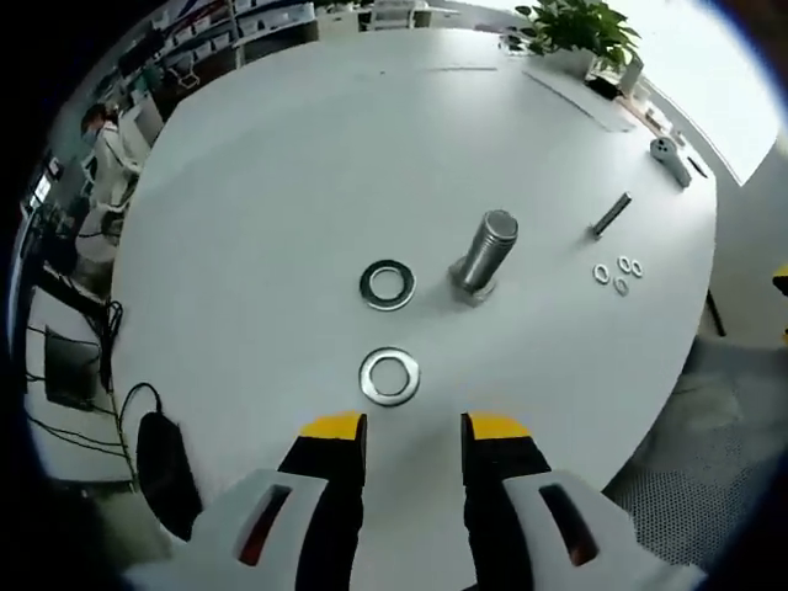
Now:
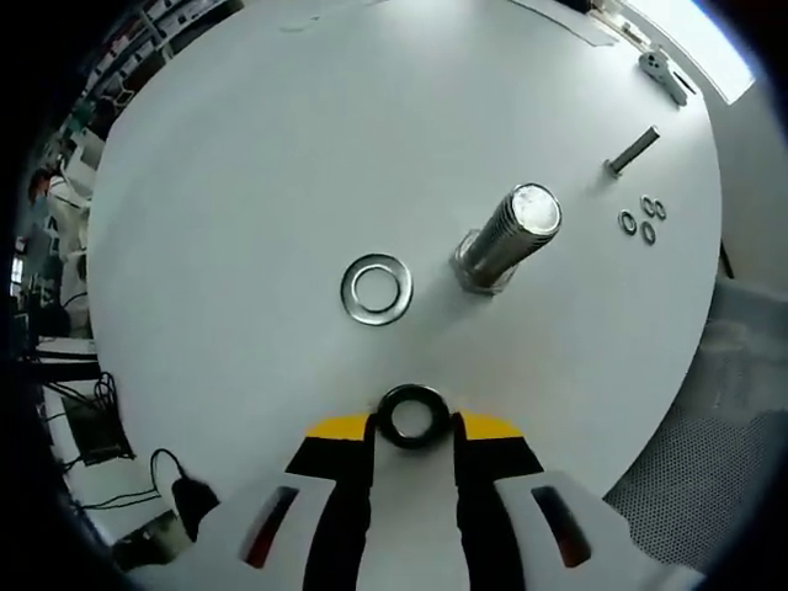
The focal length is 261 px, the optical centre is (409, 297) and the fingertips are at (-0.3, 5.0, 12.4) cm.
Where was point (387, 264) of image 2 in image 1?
[398, 268]
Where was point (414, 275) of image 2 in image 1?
[418, 279]
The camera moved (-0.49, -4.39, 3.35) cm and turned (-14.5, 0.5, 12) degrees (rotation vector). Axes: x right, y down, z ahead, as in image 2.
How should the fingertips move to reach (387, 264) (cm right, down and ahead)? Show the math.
In image 1: (398, 268)
Lens distortion: small
Without the rotation = (398, 268) rotated by (14.5, -0.5, -12) degrees = (382, 202)
Disparity in y = 202 − 264 = -62 px
Pixels from centre = 202 − 297 = -95 px
Depth = (focal length × move down − pixels from centre × move ahead) ÷ disparity = (261 × (-4.39) − (-95) × 3.35) ÷ (-62) = (-1145.79 − (-318.25)) ÷ (-62) = -827.54 ÷ (-62) = 13.3 cm
Right of the camera = (x − centre x) × depth ÷ focal length = (387 − 409) × 13.3 ÷ 261 = -1.1 cm
Down from the camera = (y − centre y) × depth ÷ focal length = (264 − 297) × 13.3 ÷ 261 = -1.7 cm
From the fingertips = (right, down, depth) − fingertips = (-1.1, -1.7, 13.3) − (-0.3, 5.0, 12.4) = (-0.8, -6.7, 0.9) cm
Between the fingers? no
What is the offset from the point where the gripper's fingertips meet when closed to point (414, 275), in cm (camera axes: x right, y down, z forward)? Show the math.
In image 1: (418, 279)
Lens distortion: small
Without the rotation = (418, 279) rotated by (14.5, -0.5, -12) degrees = (405, 209)
Disparity in y = 209 − 275 = -66 px
Pixels from centre = 209 − 297 = -88 px
Depth = (focal length × move down − pixels from centre × move ahead) ÷ disparity = (261 × (-4.39) − (-88) × 3.35) ÷ (-66) = (-1145.79 − (-294.8)) ÷ (-66) = -850.99 ÷ (-66) = 12.9 cm
Right of the camera = (x − centre x) × depth ÷ focal length = (414 − 409) × 12.9 ÷ 261 = 0.2 cm
Down from the camera = (y − centre y) × depth ÷ focal length = (275 − 297) × 12.9 ÷ 261 = -1.1 cm
From the fingertips = (right, down, depth) − fingertips = (0.2, -1.1, 12.9) − (-0.3, 5.0, 12.4) = (0.5, -6.1, 0.5) cm
Between the fingers? no
